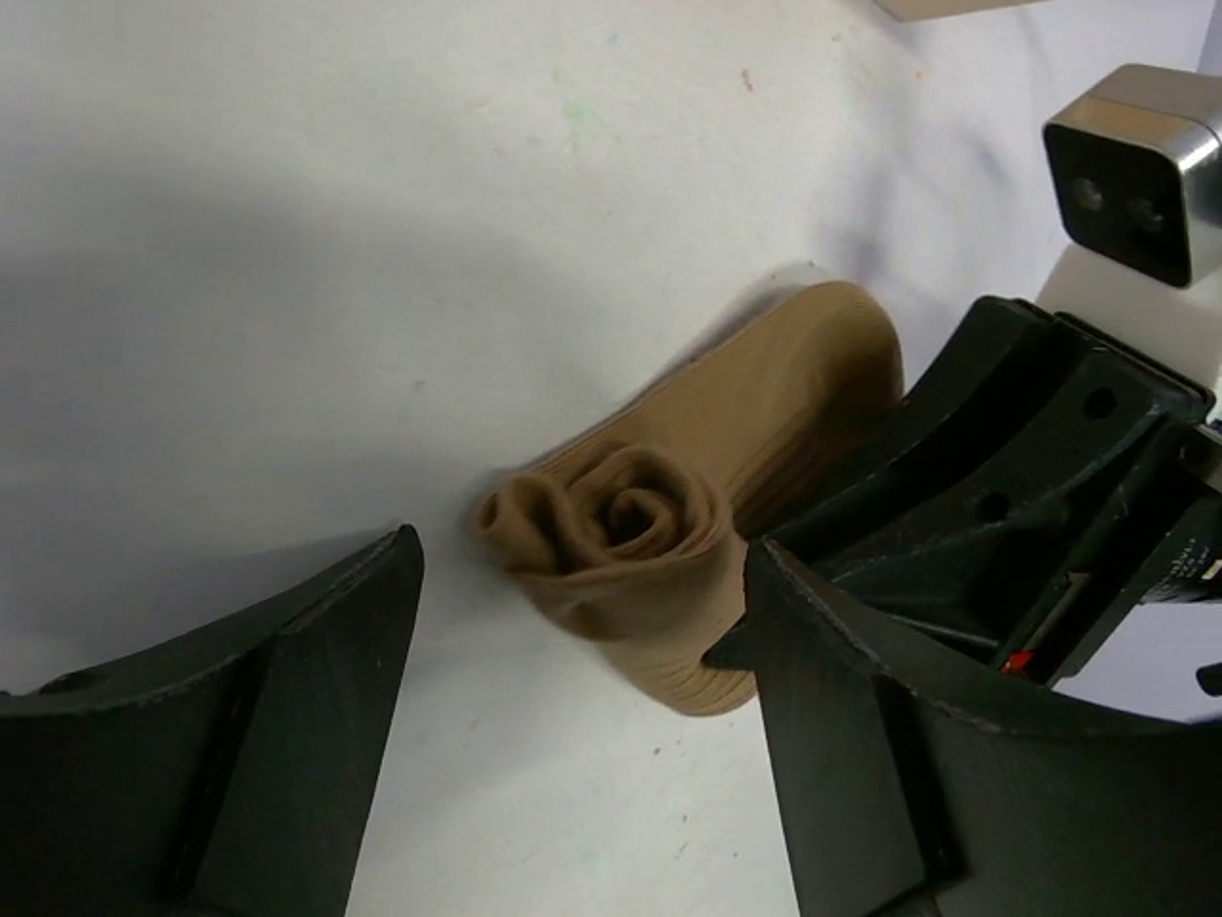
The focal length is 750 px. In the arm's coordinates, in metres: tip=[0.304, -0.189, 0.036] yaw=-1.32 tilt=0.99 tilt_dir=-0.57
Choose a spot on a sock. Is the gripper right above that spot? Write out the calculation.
Sock: pixel (621, 533)
Spot straight below the gripper: (521, 531)
Gap right in the picture ≈ 0.028 m
Gap up in the picture ≈ -0.007 m
Picture right, in the arm's axes = (cos(yaw), sin(yaw)) = (cos(-1.32), sin(-1.32)) = (0.248, -0.969)
Picture up, in the arm's axes = (-sin(yaw), cos(yaw)) = (0.969, 0.248)
Move = gap right · picture right + gap up · picture up = 0.028 · (0.248, -0.969) + (-0.007) · (0.969, 0.248) = (0.000, -0.029) m
Goal = tip + move = (0.304, -0.189) + (0.000, -0.029) = (0.304, -0.218) m
Length of the move = √(0.000² + (-0.029)²) = 0.029 m
Lined up (within 0.02 m)? 0.029 ≥ 0.02, so no
